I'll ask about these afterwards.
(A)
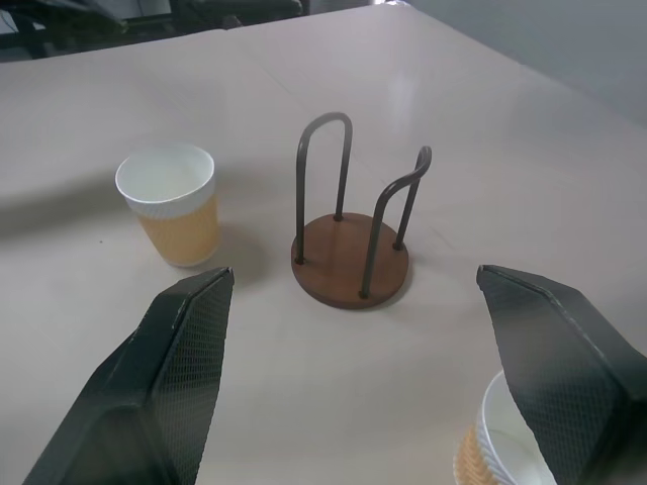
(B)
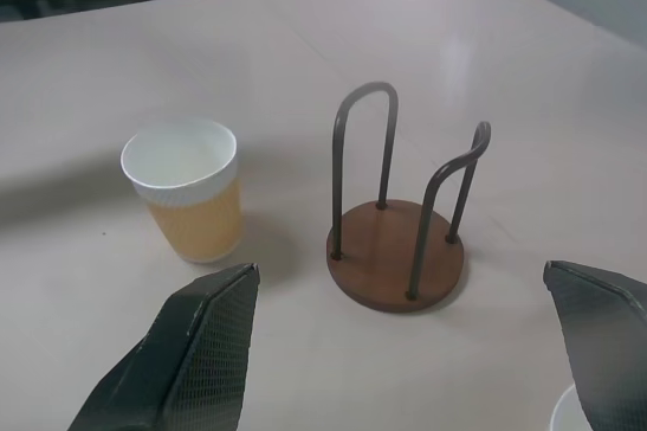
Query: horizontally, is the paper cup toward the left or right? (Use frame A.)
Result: Left
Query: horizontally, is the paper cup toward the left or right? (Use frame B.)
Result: Left
